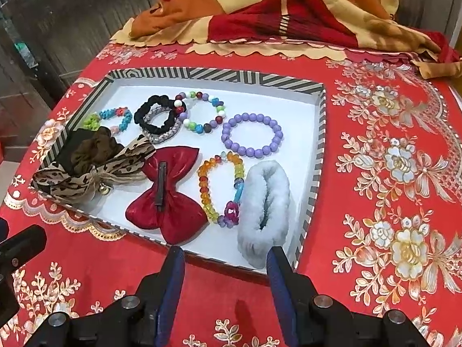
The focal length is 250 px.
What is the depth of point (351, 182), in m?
0.243
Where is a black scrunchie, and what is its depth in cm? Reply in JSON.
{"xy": [156, 99], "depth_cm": 31.8}
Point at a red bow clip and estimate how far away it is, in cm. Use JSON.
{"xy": [163, 209], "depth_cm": 23.8}
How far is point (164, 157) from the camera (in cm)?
26.6
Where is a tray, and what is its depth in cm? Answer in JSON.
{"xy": [295, 101], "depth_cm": 30.1}
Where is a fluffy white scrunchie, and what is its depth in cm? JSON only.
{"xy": [263, 227], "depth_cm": 18.7}
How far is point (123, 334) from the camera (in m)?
0.062
